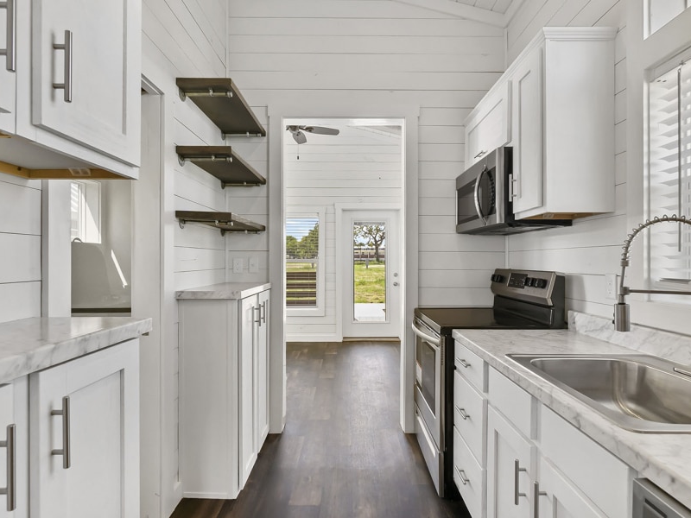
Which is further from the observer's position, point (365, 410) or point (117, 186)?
point (365, 410)

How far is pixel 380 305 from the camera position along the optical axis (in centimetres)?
639

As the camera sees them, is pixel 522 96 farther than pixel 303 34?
No

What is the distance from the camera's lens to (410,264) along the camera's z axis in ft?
9.89

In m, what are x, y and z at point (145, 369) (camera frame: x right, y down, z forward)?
(-0.94, 0.52, 2.00)

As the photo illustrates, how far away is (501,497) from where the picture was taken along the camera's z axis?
1517 mm

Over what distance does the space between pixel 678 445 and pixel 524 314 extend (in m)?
1.63

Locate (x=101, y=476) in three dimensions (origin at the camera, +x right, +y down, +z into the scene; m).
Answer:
(-0.59, 0.53, 1.03)

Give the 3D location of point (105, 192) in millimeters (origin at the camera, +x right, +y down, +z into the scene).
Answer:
(-1509, -421, 2689)

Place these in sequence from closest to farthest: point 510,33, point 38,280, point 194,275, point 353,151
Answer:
1. point 38,280
2. point 194,275
3. point 510,33
4. point 353,151

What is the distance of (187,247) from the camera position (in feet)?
7.62

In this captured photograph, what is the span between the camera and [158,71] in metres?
1.94

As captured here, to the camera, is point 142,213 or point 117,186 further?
point 117,186

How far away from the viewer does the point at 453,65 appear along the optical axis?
3039 mm

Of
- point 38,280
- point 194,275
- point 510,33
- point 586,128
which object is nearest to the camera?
point 38,280

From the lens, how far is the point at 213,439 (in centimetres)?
218

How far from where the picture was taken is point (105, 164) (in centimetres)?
115

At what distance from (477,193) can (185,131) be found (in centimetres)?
163

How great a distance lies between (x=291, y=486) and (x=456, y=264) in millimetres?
1787

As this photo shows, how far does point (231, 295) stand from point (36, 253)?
3.16ft

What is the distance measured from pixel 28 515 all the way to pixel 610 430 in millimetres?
1153

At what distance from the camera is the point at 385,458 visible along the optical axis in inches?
104

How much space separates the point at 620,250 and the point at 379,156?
4625 mm
